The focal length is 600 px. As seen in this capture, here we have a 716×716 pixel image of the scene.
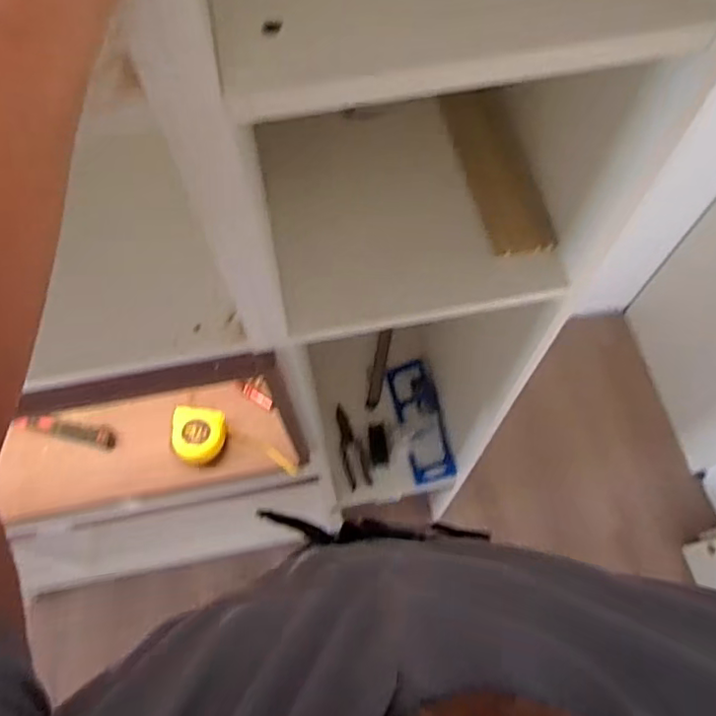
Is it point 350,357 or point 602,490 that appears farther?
point 602,490

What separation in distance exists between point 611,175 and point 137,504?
0.91 meters

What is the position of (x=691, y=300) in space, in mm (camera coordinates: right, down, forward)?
(1019, -176, 1819)

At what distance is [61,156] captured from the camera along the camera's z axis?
0.877 feet

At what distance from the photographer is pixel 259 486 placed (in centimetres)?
111.9

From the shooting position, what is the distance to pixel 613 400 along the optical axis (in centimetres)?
193.8

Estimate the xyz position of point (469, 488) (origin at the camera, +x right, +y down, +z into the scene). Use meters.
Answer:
(0.387, 0.452, 2.062)

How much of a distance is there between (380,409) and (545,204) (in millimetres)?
875

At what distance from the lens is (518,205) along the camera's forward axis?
0.62 meters

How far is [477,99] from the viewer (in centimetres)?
66.3

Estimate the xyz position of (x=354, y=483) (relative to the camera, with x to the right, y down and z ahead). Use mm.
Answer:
(-8, 286, 1354)

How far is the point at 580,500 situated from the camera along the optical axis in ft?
6.31

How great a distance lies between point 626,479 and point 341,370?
104.4 centimetres

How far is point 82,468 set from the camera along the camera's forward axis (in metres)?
0.95

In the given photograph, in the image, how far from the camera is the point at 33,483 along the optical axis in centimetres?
89.0

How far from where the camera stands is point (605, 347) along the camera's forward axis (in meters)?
1.98

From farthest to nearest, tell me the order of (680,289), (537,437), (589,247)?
(537,437) > (680,289) > (589,247)

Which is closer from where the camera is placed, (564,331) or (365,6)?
(365,6)

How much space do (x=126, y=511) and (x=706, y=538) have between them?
1481 mm

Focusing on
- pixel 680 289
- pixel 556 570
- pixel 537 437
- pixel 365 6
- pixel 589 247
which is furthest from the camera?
pixel 537 437

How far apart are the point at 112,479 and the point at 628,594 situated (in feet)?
2.95

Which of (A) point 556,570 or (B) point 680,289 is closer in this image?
(A) point 556,570

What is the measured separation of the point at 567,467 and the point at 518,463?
0.16 m
